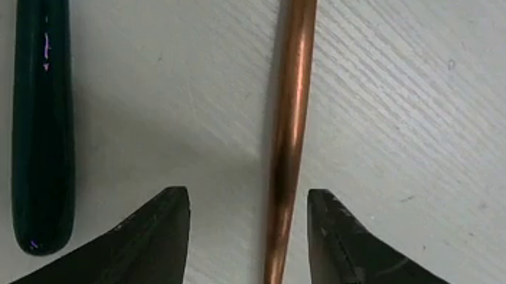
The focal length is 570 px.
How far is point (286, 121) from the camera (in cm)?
16.7
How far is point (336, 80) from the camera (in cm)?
17.0
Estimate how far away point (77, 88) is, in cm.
15.2
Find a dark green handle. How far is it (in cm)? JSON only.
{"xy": [41, 123], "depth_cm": 14.2}
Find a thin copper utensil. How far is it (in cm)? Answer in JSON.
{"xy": [300, 7], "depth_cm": 16.1}
